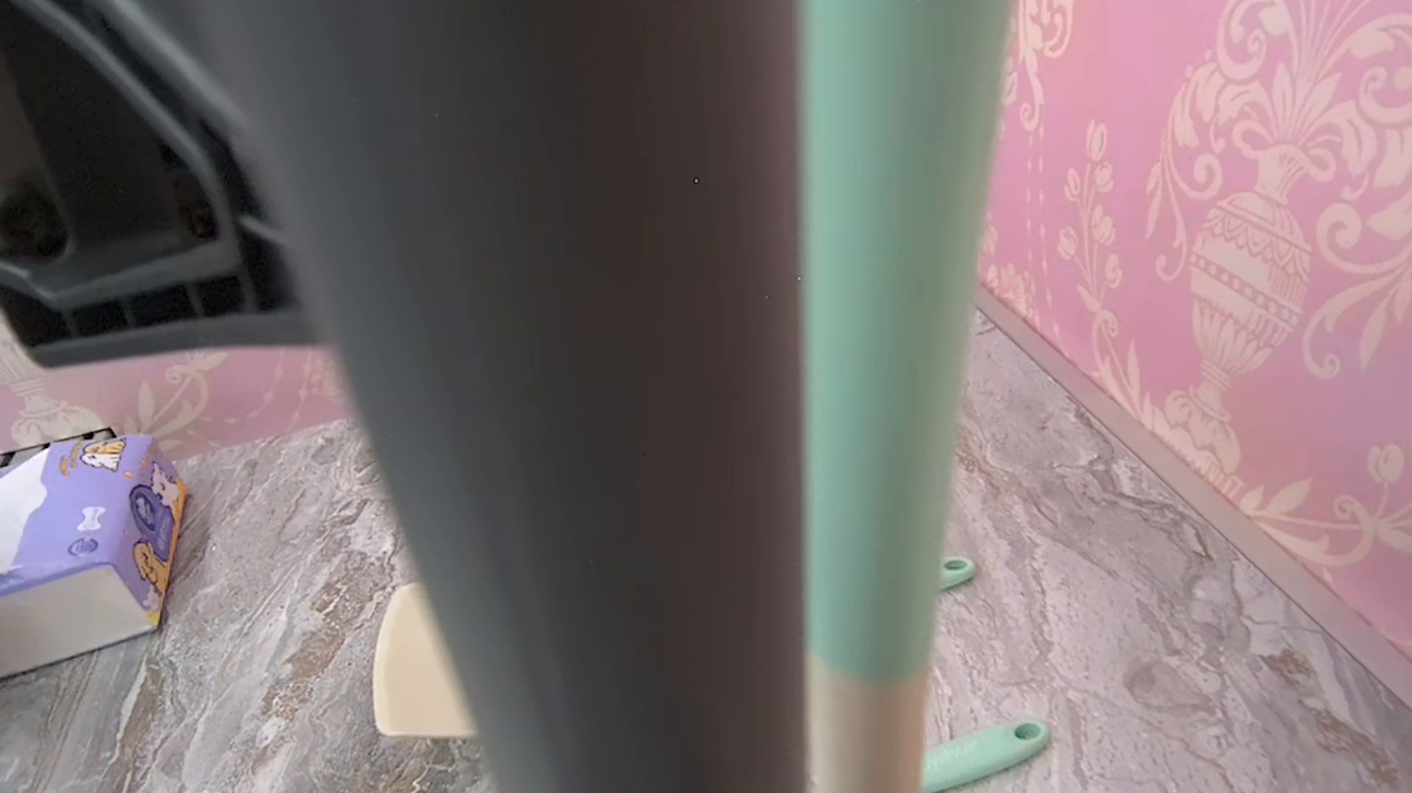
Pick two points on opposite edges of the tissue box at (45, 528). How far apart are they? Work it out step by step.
True span ≈ 12.1 cm
Opposite edges: (24, 462), (86, 650)
Apparent span = √((86 − 24)² + (650 − 462)²) = 198 px
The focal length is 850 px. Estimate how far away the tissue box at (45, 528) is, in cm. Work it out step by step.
Distance from the camera = focal length × true span / apparent span = 850 × 12.1 / 198 = 51.9 cm
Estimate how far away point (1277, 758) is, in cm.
37.9
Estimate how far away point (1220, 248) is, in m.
0.48
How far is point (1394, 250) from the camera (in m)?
0.39
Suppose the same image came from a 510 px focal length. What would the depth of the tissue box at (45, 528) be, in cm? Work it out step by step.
Distance from the camera = focal length × true span / apparent span = 510 × 12.1 / 198 = 31.2 cm
